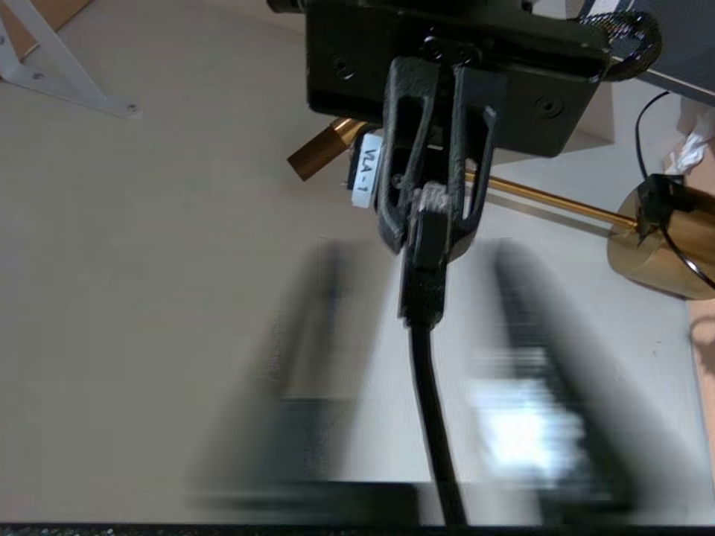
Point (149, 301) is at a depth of 0.46 m.
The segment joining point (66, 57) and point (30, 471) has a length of 0.44 m.
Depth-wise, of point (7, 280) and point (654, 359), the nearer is point (7, 280).
